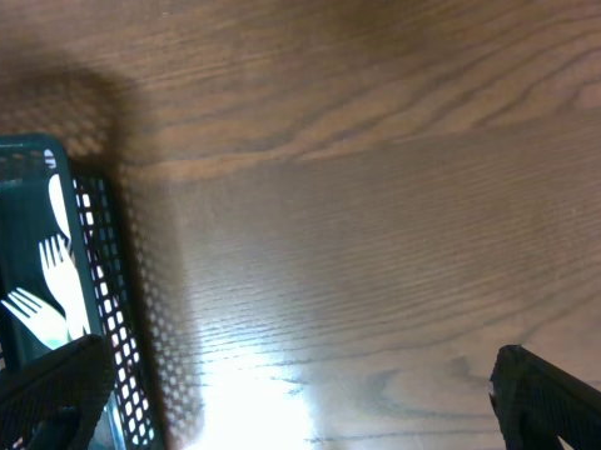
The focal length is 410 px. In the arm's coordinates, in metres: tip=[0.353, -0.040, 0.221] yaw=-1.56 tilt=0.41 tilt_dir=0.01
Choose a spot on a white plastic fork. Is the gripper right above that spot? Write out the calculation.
White plastic fork: at (36, 314)
Where the gripper would land: (300, 260)
Error right in the picture ≈ -0.206 m
Error up in the picture ≈ -0.043 m
Picture right, in the arm's axes = (cos(yaw), sin(yaw)) = (cos(-1.56), sin(-1.56)) = (0.011, -1.000)
Picture up, in the arm's axes = (-sin(yaw), cos(yaw)) = (1.000, 0.011)
Move = error right × picture right + error up × picture up = -0.206 × (0.011, -1.000) + (-0.043) × (1.000, 0.011) = (-0.045, 0.206) m
New position = tip + move = (0.353, -0.040) + (-0.045, 0.206) = (0.308, 0.166) m
Distance to move = √((-0.045)² + 0.206²) = 0.211 m
Lined up (within 0.02 m)? 0.211 ≥ 0.02, so no
